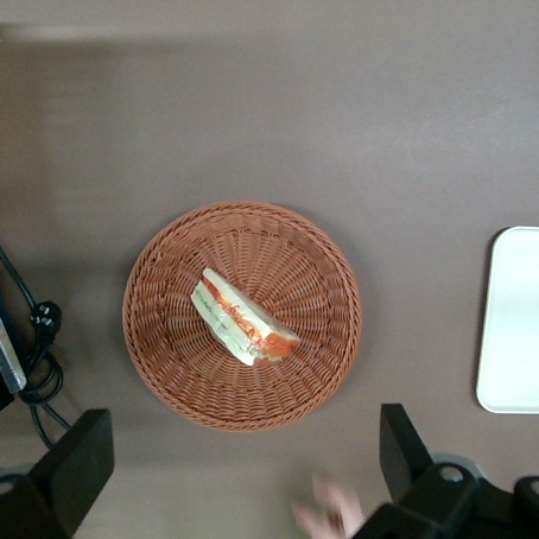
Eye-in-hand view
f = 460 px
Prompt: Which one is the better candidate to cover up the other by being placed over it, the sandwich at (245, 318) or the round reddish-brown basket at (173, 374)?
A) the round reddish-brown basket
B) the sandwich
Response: A

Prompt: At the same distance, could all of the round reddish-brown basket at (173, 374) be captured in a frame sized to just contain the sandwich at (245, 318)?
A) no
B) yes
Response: A

